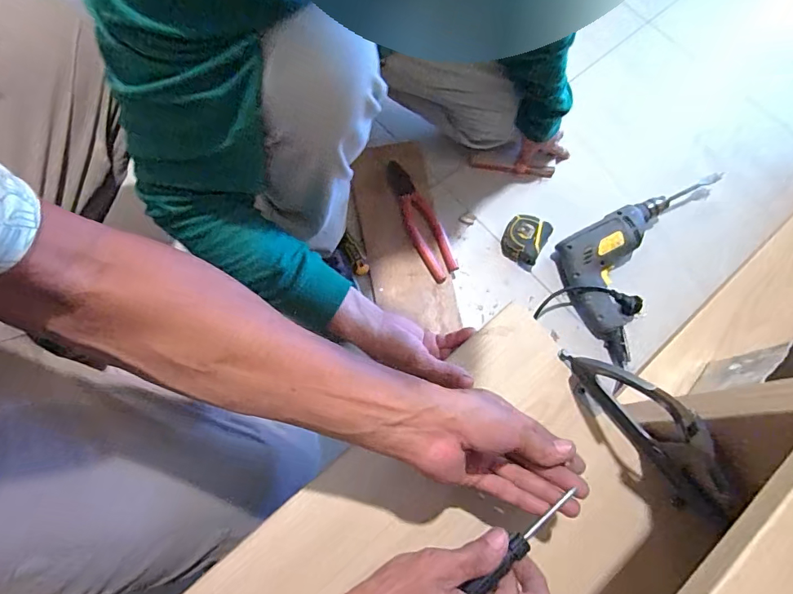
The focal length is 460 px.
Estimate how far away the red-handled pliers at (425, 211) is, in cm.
78.0
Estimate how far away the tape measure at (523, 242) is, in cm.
77.6
